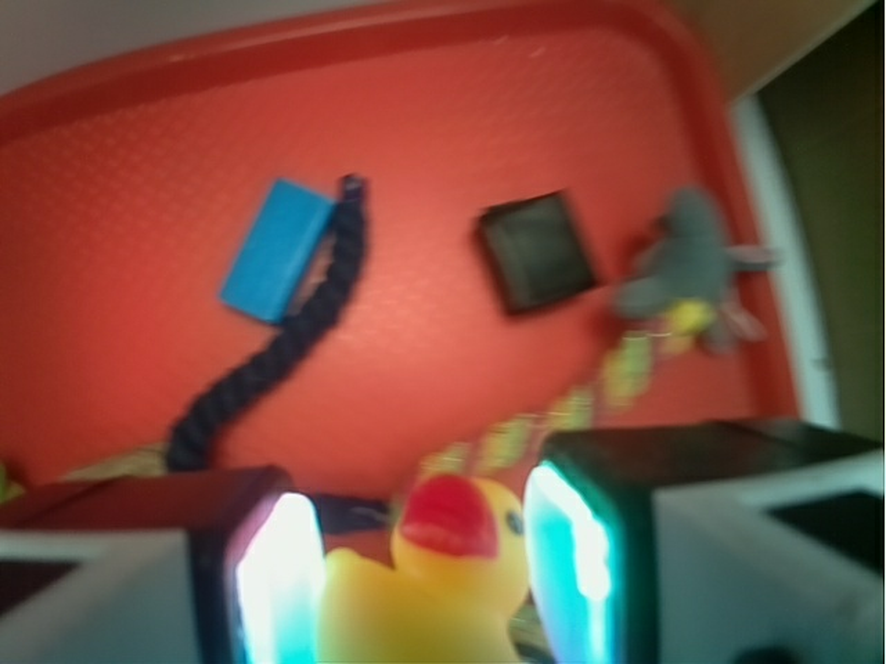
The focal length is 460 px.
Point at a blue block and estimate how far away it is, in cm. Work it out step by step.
Location: (277, 248)
Edge pixels: (246, 314), (309, 188)
Apparent size = √((309 - 246)² + (314 - 188)²) = 141 px
Actual size ≈ 6.8 cm
Distance from the camera = focal length × actual size / apparent size = 460 × 6.8 / 141 = 22.2 cm
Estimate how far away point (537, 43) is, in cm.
24.5
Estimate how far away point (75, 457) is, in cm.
21.3
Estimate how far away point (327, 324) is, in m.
0.222
